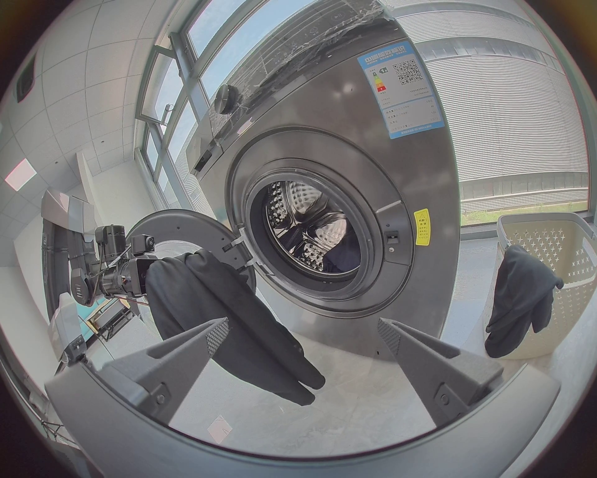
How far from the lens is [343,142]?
190mm

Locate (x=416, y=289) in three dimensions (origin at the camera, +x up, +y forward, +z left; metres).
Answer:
(-0.088, 0.234, -0.203)

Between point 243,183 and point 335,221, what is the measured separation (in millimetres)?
375

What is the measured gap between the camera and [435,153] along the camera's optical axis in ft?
0.445

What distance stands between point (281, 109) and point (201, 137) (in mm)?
253

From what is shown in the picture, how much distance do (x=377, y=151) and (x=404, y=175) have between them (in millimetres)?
46

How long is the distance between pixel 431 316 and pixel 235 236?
1.690 feet

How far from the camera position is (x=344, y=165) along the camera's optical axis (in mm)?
212

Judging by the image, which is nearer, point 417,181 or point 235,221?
point 417,181

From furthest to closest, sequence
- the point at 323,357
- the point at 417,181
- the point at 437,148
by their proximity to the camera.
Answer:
1. the point at 323,357
2. the point at 417,181
3. the point at 437,148

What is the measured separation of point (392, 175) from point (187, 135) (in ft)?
7.786

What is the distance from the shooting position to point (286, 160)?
259 mm

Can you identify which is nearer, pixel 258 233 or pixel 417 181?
pixel 417 181

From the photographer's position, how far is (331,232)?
0.648m

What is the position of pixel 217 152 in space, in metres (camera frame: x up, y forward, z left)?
(0.198, 0.323, 0.189)

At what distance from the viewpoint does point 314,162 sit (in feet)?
0.774

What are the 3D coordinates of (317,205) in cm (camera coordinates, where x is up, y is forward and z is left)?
(12.5, 61.4, -6.8)

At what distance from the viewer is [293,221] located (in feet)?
2.370

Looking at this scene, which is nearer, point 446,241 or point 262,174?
point 446,241

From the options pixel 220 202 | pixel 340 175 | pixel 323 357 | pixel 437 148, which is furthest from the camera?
pixel 323 357

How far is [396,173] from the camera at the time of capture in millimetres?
174

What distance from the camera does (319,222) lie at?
26.01 inches

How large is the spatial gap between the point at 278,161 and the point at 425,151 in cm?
22.5
